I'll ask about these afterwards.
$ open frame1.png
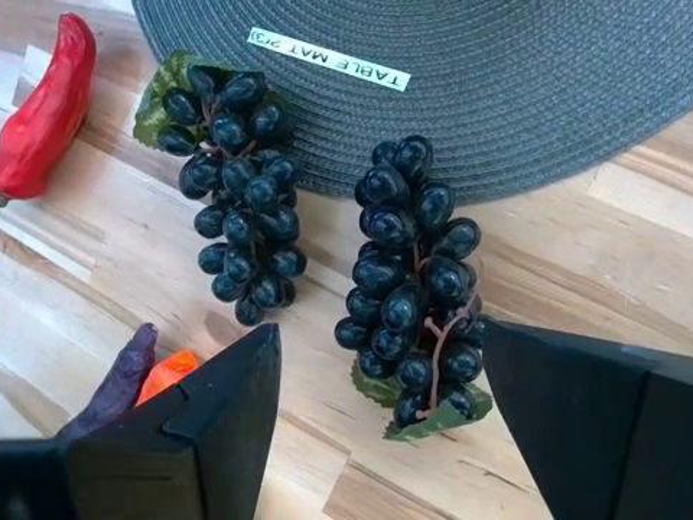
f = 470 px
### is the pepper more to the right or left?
left

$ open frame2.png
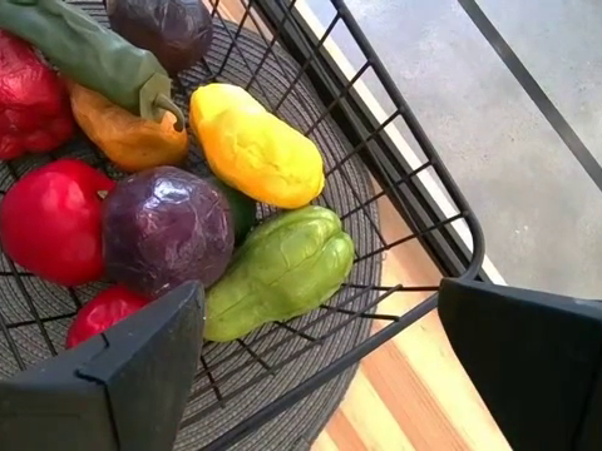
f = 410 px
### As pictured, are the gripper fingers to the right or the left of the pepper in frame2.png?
right

